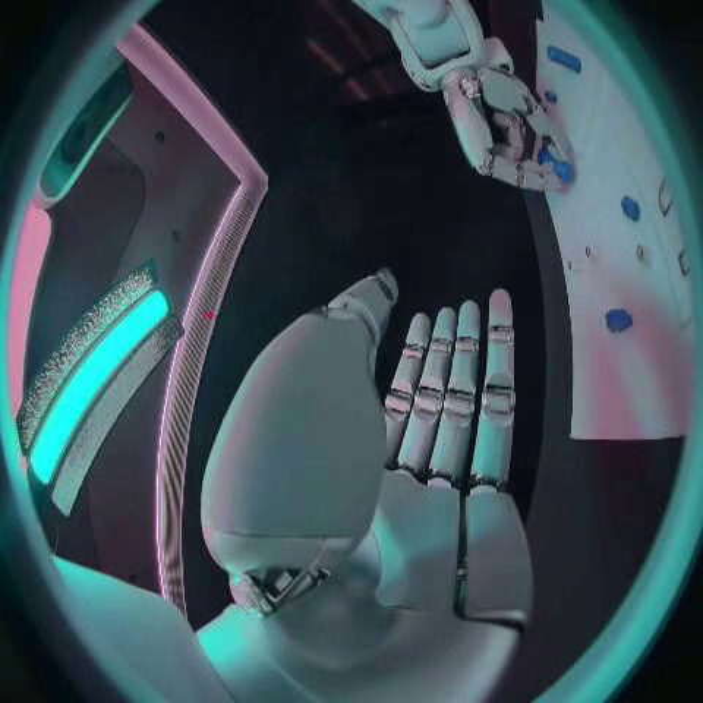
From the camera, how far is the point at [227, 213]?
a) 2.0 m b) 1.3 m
b
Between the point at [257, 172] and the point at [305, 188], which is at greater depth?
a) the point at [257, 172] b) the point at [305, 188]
a
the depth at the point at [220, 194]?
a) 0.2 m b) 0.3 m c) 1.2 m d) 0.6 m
c
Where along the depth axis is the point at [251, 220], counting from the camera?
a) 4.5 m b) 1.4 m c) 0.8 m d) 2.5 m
b
